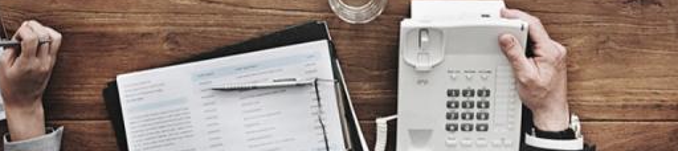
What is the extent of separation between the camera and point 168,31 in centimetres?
171

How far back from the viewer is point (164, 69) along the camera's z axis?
1696 millimetres

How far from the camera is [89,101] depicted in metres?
1.73

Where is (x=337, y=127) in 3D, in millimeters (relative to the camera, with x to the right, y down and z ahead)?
(-4, 93, 1702)

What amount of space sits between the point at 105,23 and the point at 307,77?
0.38 metres

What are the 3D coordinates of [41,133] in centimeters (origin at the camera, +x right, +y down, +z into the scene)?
(-52, 10, 169)

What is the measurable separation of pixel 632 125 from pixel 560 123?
0.17m

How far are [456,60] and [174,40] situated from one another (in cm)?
50

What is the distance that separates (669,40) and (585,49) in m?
0.15

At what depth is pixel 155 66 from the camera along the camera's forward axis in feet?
5.64

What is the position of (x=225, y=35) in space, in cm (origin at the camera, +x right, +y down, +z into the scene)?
(-20, -7, 171)

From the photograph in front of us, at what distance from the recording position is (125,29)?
1.71 metres

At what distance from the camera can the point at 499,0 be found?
1686 millimetres

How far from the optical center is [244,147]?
1714 millimetres

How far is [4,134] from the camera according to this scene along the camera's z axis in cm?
174

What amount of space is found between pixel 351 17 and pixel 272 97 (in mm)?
199

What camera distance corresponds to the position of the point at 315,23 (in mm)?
1688

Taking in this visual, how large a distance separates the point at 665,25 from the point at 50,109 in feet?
3.66
